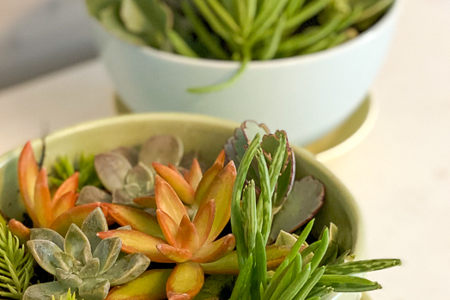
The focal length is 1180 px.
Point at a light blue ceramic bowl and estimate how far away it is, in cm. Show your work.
Pixel: (262, 82)
Opposite edges: (102, 58), (370, 84)
Apparent size = sqrt((370 - 102)^2 + (84 - 58)^2) = 269 px
Real size ≈ 14.3 cm
Distance = focal length * real size / apparent size = 1180 * 14.3 / 269 = 62.7 cm
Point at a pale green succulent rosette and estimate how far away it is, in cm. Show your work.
Pixel: (80, 263)
Opposite edges: (27, 289), (143, 254)
Apparent size = sqrt((143 - 27)^2 + (289 - 254)^2) = 121 px
Real size ≈ 4.8 cm
Distance = focal length * real size / apparent size = 1180 * 4.8 / 121 = 46.8 cm
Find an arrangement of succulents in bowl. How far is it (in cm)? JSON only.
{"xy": [149, 282], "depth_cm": 46.9}
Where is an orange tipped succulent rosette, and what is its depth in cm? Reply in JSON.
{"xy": [175, 234], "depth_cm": 46.7}
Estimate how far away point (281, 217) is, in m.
0.501
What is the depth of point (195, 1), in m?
0.632
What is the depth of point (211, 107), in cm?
62.3
